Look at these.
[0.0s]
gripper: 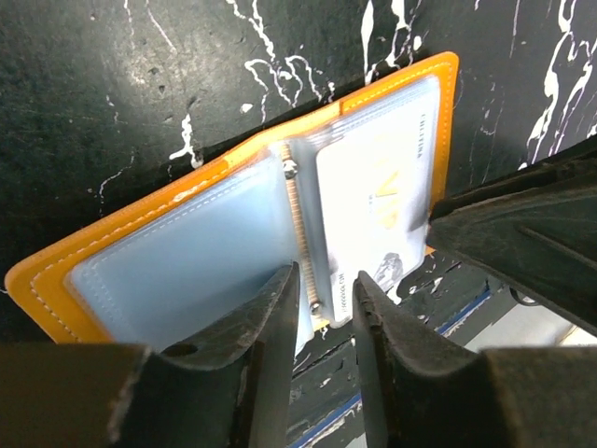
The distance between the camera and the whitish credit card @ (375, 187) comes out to 5.8 in.
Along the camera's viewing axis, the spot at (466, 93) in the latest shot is 7.0 in out.
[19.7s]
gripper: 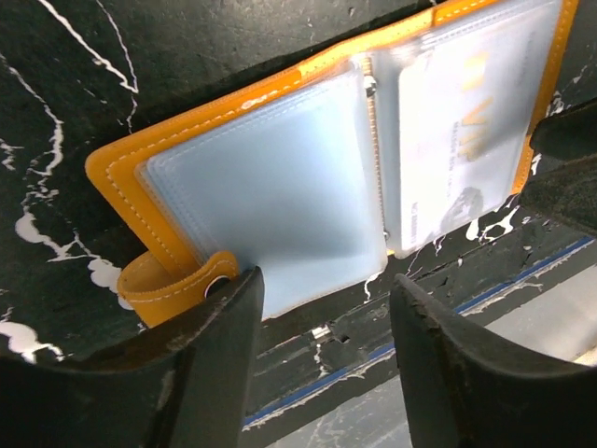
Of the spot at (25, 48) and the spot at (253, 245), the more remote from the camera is the spot at (253, 245).
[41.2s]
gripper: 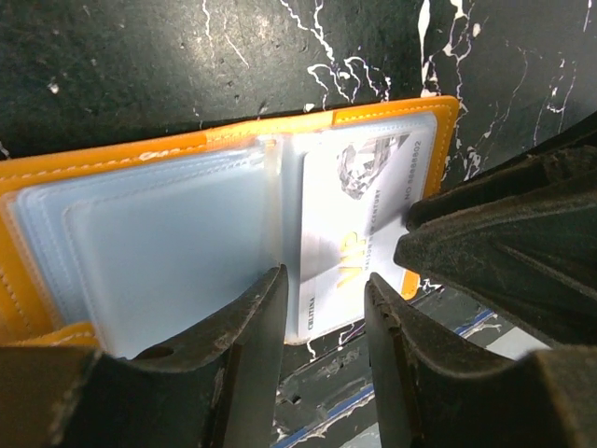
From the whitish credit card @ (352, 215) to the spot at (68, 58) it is 3.8 in.
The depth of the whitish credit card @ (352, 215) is 5.9 in.
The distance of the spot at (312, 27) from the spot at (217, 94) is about 1.3 in.
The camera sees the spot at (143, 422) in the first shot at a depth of 1.5 in.
